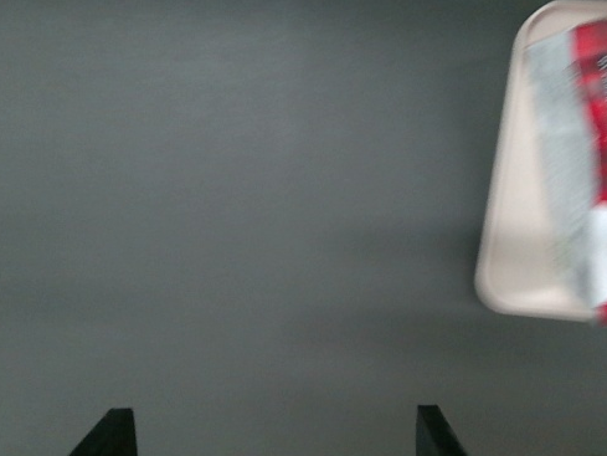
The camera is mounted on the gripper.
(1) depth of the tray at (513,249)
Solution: 17.2 inches
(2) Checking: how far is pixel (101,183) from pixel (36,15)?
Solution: 6.1 inches
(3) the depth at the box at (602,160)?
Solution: 13.2 inches
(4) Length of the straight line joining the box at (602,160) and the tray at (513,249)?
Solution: 4.8 inches
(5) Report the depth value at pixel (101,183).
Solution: 18.4 inches
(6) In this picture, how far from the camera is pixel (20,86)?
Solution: 18.0 inches
